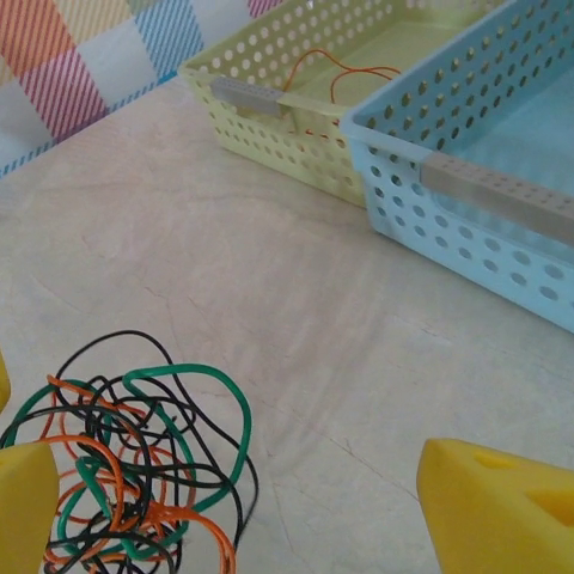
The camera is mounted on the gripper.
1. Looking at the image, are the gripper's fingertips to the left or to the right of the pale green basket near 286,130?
left
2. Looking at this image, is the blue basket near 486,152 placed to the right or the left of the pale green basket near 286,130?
right
